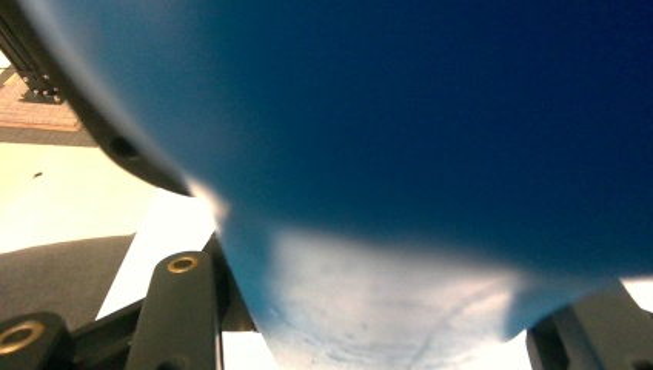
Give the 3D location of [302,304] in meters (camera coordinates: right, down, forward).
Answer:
(-0.005, 0.025, 0.070)

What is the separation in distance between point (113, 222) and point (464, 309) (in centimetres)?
124.9

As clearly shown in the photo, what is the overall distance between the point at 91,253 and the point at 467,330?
419 mm

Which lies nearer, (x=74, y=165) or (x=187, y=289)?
(x=187, y=289)

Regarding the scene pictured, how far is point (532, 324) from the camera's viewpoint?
0.069 metres

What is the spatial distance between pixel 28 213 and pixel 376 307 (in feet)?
4.651

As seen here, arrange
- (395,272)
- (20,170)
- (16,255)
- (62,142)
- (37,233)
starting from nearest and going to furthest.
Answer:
(395,272) → (16,255) → (37,233) → (20,170) → (62,142)

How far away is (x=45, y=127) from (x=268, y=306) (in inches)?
65.87

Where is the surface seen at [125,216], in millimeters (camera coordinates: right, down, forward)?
(-660, 106, 1096)

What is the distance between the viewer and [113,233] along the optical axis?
1.052 meters

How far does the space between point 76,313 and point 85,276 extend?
3.9 centimetres

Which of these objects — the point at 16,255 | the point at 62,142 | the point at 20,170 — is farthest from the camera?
the point at 62,142

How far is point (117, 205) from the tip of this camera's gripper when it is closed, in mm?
1233

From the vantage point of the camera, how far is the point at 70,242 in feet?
1.256

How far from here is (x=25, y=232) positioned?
1.044 meters

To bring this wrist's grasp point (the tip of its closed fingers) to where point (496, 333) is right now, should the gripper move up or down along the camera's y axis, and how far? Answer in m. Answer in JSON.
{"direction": "down", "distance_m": 0.025}

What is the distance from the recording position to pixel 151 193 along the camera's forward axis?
1.158 metres

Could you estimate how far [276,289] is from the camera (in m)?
0.070

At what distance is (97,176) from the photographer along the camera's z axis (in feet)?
3.904

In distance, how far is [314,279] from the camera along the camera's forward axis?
63mm

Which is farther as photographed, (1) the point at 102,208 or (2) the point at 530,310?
(1) the point at 102,208

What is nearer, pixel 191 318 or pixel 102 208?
pixel 191 318

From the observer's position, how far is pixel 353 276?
6.0 cm

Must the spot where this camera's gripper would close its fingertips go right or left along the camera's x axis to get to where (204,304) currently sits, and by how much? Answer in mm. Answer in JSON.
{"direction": "left", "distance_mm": 33}

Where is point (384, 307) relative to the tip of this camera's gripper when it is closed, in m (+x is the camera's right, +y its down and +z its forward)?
(0.002, 0.017, -0.048)

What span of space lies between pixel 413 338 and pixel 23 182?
152.6cm

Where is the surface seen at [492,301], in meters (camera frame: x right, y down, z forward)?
(0.030, 0.021, 0.061)
